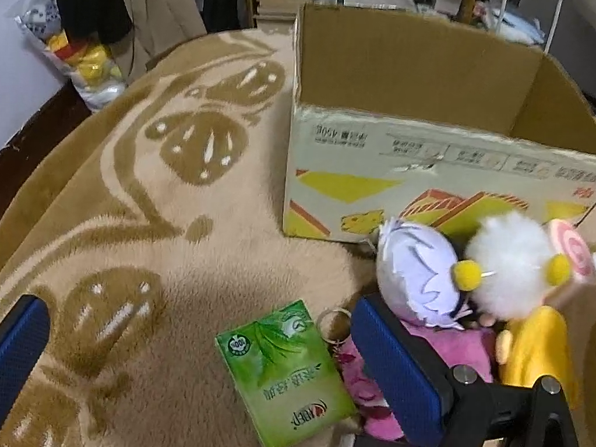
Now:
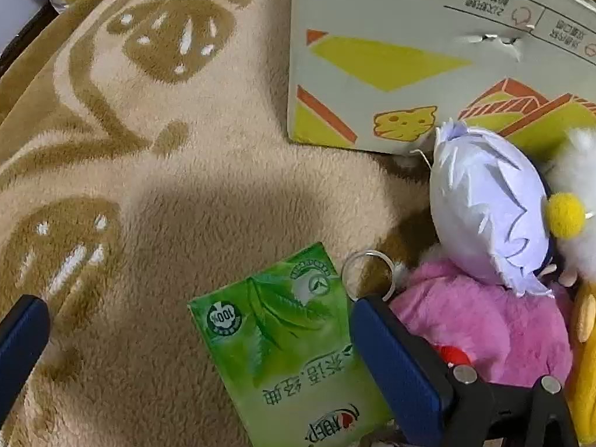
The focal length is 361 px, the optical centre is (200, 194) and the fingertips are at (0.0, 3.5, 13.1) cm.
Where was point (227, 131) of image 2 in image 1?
[240, 225]
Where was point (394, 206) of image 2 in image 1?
[356, 278]
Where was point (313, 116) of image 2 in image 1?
[300, 218]
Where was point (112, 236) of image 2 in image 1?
[156, 296]
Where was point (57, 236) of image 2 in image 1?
[110, 295]
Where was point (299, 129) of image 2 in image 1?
[290, 226]
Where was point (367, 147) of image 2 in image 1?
[338, 238]
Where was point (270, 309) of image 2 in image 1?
[268, 339]
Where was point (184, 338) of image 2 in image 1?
[208, 366]
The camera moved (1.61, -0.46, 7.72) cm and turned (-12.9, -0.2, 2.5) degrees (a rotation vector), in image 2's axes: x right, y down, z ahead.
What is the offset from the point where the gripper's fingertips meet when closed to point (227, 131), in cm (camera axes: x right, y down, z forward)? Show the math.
Same point in image 1: (240, 225)
Lens distortion: small
Corrected for the turn = (240, 225) rotated by (12.9, 0.2, -2.5) degrees = (241, 142)
Disparity in x = 241 - 227 = 14 px
Pixels from centre = 241 - 200 = 41 px
Depth = (focal length * move right - pixels from centre * move ahead) / disparity = (361 * 1.61 - 41 * 7.72) / 14 = (581.21 - 316.52) / 14 = 264.69 / 14 = 18.9 cm
Right of the camera = (x - centre x) * depth / focal length = (227 - 200) * 18.9 / 361 = 1.4 cm
Down from the camera = (y - centre y) * depth / focal length = (131 - 194) * 18.9 / 361 = -3.3 cm
From the fingertips = (right, down, depth) - fingertips = (1.4, -3.3, 18.9) - (0.0, 3.5, 13.1) = (1.4, -6.8, 5.8) cm
Between the fingers? no
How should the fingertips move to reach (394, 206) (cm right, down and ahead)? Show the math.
Same point in image 1: (356, 278)
Lens distortion: large, but it has little effect on this depth
Corrected for the turn = (356, 278) rotated by (12.9, 0.2, -2.5) degrees = (355, 189)
Disparity in x = 355 - 394 = -39 px
Pixels from centre = 355 - 200 = 155 px
Depth = (focal length * move right - pixels from centre * move ahead) / disparity = (361 * 1.61 - 155 * 7.72) / (-39) = (581.21 - 1196.6) / (-39) = -615.39 / (-39) = 15.8 cm
Right of the camera: about 9.4 cm
Down from the camera: about 0.6 cm
From the fingertips = (right, down, depth) - fingertips = (9.4, 0.6, 15.8) - (0.0, 3.5, 13.1) = (9.4, -2.9, 2.7) cm
Between the fingers? no
